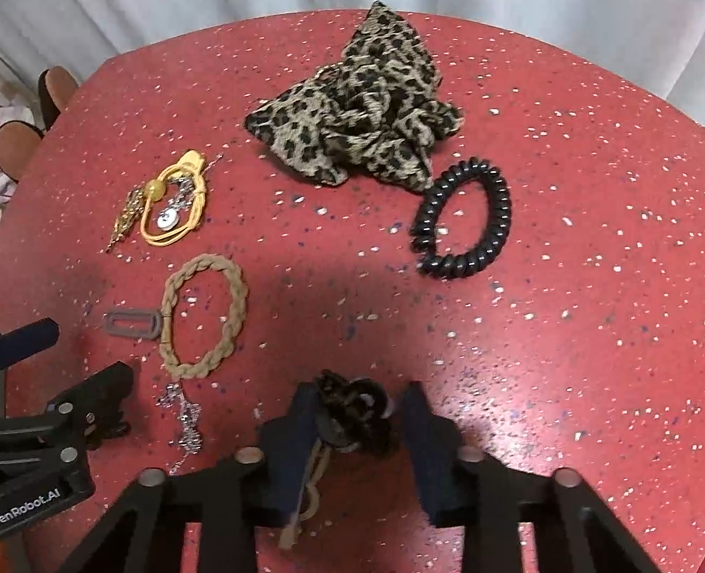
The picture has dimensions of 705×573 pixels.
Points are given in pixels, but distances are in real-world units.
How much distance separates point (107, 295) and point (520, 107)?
0.28 metres

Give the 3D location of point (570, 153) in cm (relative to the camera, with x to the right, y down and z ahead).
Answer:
(12.7, -8.1, 15.4)

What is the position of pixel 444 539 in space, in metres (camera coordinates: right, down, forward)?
(0.039, 0.105, 0.106)

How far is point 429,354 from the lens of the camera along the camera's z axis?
0.432 ft

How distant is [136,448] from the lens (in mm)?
134

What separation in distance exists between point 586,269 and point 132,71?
0.46 metres

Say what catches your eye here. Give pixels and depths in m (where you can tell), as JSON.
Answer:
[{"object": "silver chain", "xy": [183, 416]}, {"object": "black coil tie", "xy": [469, 217]}, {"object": "leopard scrunchie", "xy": [361, 104], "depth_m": 0.130}, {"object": "cream elastic", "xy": [313, 481]}]

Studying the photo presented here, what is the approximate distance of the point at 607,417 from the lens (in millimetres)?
111

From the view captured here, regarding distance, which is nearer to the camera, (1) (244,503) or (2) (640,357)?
(1) (244,503)

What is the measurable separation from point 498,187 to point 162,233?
0.593ft

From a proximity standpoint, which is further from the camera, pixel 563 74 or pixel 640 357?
pixel 563 74

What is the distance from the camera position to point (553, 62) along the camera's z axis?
0.598 ft

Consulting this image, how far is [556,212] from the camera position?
0.470 feet

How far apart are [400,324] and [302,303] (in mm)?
44

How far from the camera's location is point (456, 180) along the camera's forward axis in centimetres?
14.2

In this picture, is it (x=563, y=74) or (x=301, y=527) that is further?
(x=563, y=74)

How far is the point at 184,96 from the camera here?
21.4 centimetres

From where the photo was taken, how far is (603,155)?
0.15m
